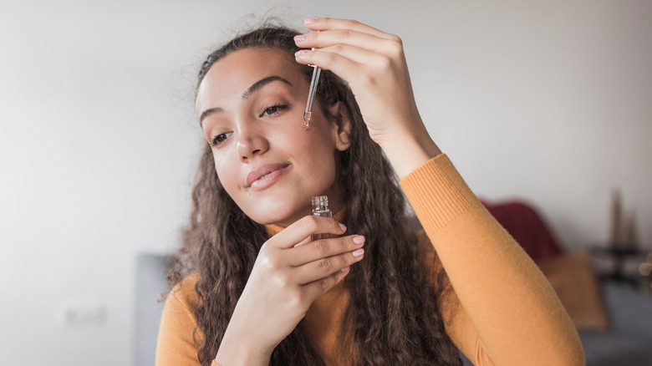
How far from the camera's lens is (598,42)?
10.9ft

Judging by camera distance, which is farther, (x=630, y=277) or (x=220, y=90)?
(x=630, y=277)

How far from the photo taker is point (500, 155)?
3121 millimetres

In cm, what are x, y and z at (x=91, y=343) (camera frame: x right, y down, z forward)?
(-121, 83, 253)

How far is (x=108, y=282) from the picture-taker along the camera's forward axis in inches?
99.3

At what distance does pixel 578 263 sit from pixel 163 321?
7.54 ft

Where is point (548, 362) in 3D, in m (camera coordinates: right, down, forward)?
(0.34, 0.28, 0.75)

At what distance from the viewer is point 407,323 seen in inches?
42.4

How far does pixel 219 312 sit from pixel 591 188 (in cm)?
311

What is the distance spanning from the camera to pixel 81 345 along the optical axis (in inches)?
99.1

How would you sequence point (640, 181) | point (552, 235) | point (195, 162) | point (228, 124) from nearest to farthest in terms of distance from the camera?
point (228, 124)
point (195, 162)
point (552, 235)
point (640, 181)

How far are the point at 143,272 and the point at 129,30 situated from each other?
126 centimetres

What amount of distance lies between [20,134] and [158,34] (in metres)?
0.83

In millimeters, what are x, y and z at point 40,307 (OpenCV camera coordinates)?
(-1421, 618, 2443)

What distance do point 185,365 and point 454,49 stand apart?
2539 millimetres

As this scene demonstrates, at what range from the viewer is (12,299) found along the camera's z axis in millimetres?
2414

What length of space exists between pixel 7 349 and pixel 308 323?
2.07 meters

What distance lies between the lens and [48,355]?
2.46 m

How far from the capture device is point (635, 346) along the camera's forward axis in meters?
2.18

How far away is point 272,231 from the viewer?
1.14 m

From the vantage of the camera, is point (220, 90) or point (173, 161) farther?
point (173, 161)

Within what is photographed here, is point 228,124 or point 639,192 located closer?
point 228,124

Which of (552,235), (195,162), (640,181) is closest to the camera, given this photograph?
(195,162)
